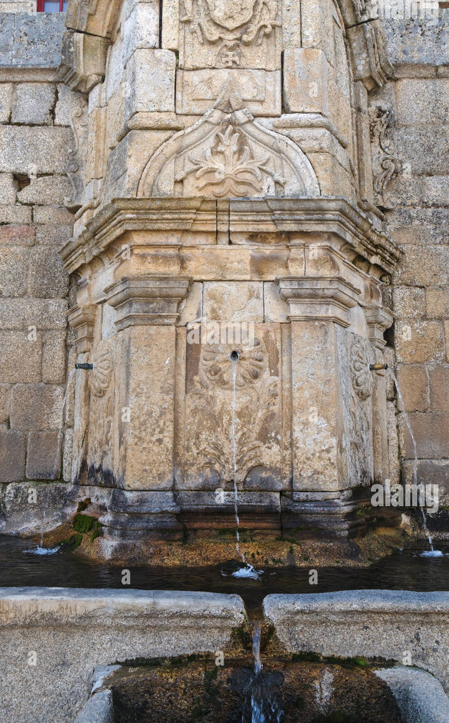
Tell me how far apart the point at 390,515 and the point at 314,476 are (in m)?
1.06

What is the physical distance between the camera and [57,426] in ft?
17.7

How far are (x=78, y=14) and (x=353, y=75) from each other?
2.41 metres

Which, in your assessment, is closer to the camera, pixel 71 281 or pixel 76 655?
pixel 76 655

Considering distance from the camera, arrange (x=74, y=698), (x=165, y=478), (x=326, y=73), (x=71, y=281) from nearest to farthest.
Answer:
1. (x=74, y=698)
2. (x=165, y=478)
3. (x=326, y=73)
4. (x=71, y=281)

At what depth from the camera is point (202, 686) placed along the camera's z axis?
7.88ft

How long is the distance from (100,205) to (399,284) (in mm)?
2676

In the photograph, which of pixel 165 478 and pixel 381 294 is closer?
pixel 165 478

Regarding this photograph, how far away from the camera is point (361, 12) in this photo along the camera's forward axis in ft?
17.3

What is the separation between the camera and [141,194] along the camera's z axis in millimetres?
4308

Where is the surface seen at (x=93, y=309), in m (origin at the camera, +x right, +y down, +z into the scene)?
(-1.05, -0.42, 4.94)

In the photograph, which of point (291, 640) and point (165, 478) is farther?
point (165, 478)

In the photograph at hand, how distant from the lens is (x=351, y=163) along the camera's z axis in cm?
504

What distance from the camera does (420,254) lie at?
555cm

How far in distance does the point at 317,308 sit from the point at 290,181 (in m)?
0.94

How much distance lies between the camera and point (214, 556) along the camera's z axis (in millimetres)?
3756

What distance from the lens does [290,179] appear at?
14.2ft

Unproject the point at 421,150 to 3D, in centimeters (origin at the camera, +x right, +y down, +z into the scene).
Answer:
(183, -196, 574)

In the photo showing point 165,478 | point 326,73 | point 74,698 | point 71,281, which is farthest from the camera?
point 71,281

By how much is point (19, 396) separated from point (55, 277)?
112cm

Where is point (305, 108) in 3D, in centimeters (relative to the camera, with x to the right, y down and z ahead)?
(59, -185, 449)

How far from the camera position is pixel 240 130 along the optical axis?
4407 mm

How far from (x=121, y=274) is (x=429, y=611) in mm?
2886
